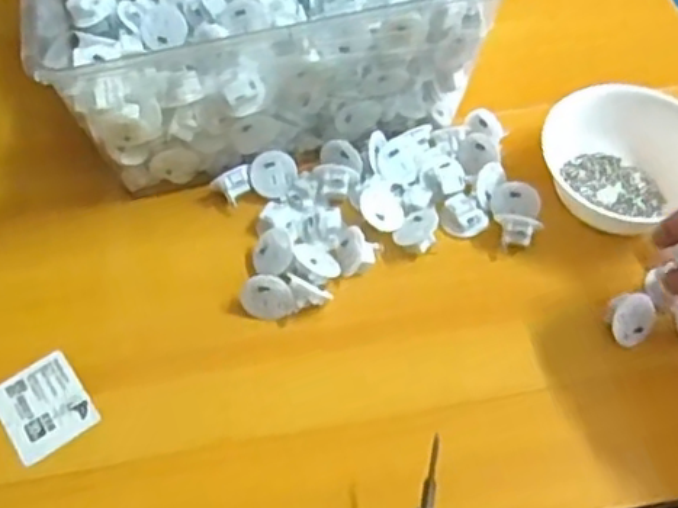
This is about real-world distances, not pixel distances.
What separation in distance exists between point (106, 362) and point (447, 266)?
8.95 inches

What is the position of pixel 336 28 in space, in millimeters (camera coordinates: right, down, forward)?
(-2, -143, 513)

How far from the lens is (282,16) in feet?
1.894

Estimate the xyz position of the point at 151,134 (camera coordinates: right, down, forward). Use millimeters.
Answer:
(-121, -78, 528)

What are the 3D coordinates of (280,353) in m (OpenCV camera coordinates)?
(-0.037, 0.062, 0.525)

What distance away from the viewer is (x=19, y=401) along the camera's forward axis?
1.662 ft

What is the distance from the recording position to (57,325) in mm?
534

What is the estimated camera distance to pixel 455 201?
566mm

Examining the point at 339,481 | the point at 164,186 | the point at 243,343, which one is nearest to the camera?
the point at 339,481

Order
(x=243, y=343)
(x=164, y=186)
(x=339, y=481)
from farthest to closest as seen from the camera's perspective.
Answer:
(x=164, y=186) > (x=243, y=343) > (x=339, y=481)

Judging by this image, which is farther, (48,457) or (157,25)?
(157,25)

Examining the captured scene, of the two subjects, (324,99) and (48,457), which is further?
(324,99)

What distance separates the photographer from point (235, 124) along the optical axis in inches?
21.63

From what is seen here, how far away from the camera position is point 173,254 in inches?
22.13

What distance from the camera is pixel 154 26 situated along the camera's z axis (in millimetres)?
570

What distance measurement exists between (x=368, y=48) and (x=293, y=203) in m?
0.122

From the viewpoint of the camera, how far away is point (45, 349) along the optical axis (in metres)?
0.525

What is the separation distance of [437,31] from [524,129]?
0.111 meters

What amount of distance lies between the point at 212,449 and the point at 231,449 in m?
0.011

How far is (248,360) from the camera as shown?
1.727 feet

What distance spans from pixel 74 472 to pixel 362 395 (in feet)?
0.571

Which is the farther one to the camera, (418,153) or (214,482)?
(418,153)
